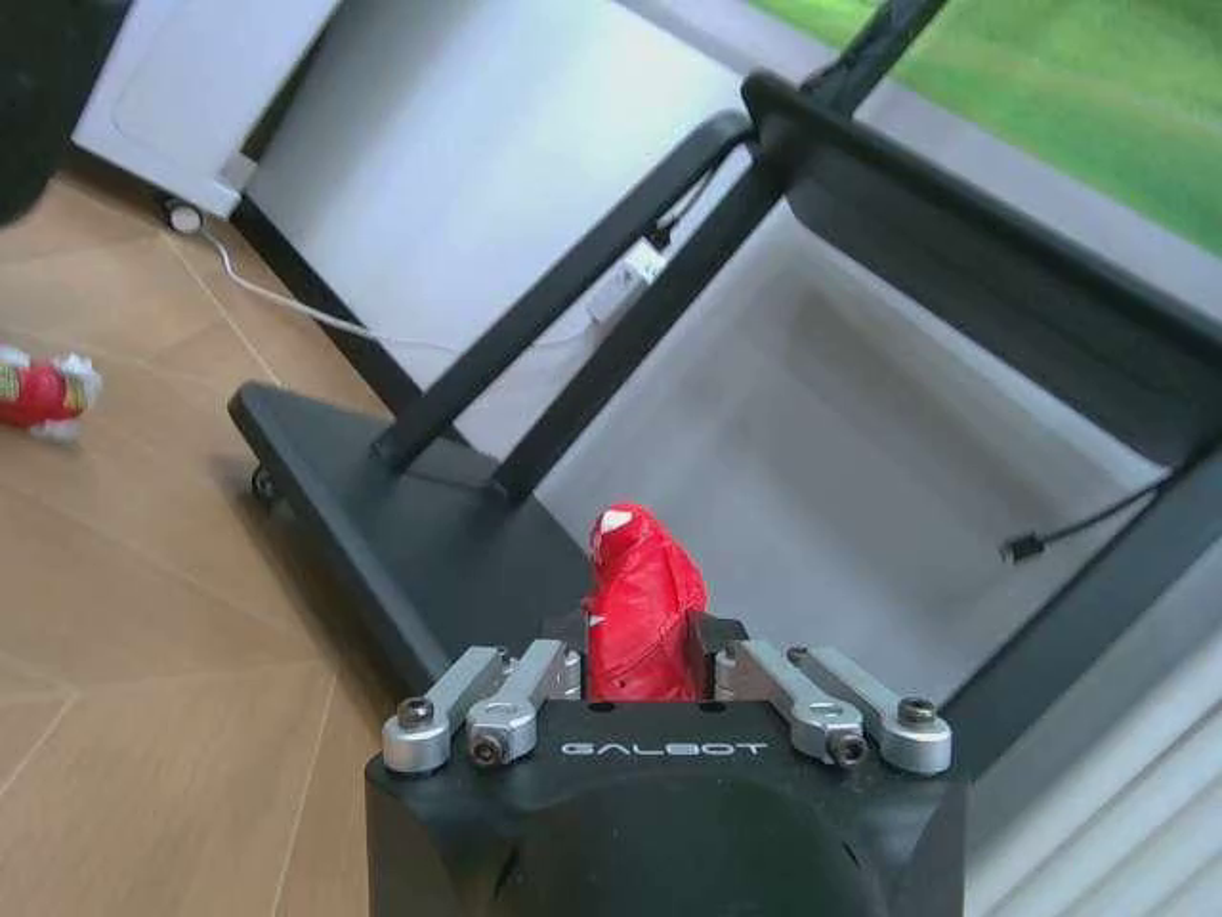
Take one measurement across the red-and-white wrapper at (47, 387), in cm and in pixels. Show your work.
Real span ≈ 5.8 cm
Edge pixels: (41, 434), (51, 360)
Span in pixels = √((51 - 41)² + (434 - 360)²) = 75 px
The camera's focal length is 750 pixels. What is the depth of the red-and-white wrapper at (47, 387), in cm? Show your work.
Depth = focal length · real span / span in pixels = 750 · 5.8 / 75 = 58.0 cm
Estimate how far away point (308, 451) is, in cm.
65.2
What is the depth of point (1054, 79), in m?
0.833
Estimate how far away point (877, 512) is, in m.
0.847
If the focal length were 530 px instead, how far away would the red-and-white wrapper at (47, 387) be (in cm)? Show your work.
Depth = focal length · real span / span in pixels = 530 · 5.8 / 75 = 41.0 cm
